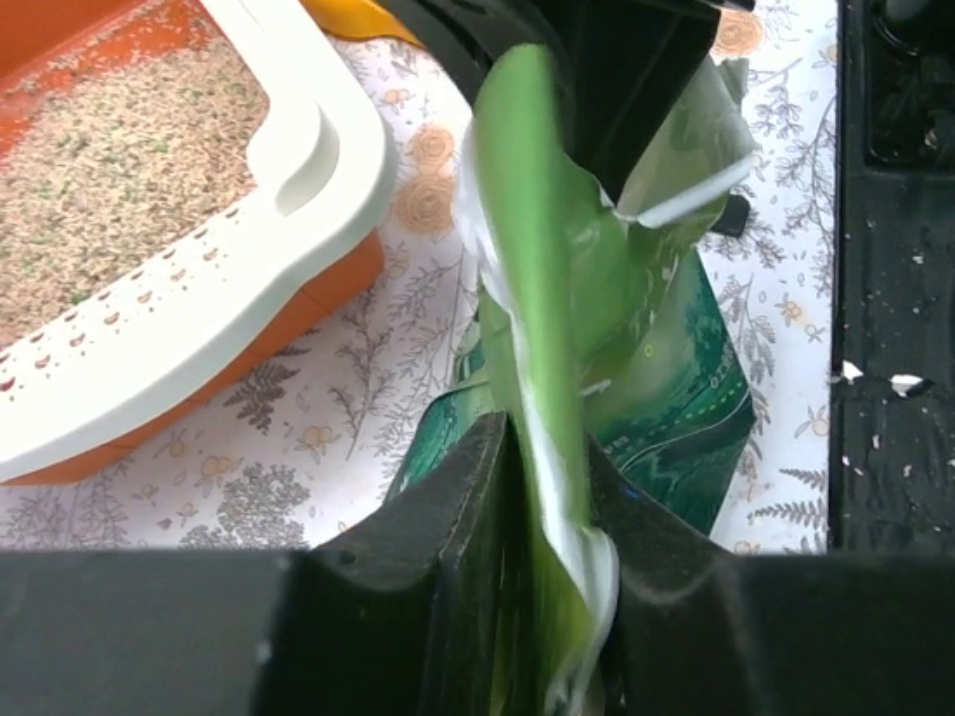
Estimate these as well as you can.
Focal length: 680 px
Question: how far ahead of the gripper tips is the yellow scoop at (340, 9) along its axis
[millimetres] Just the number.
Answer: 382

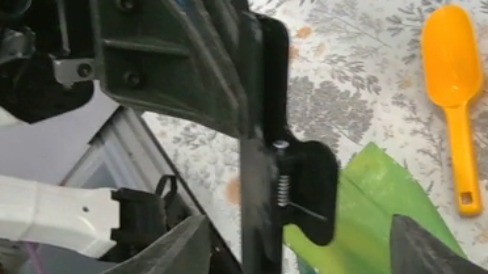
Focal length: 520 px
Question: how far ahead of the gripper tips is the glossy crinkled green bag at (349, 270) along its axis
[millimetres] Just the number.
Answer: 85

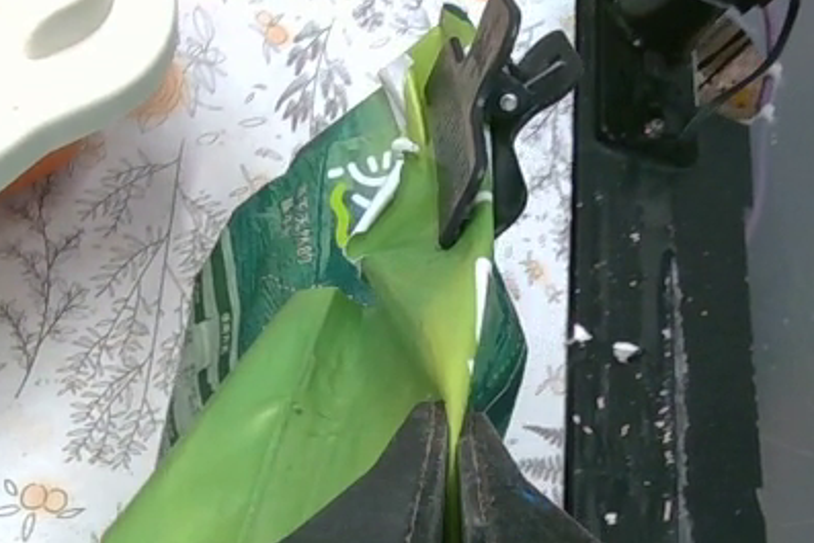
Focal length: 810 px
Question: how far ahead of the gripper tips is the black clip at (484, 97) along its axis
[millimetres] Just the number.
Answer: 80

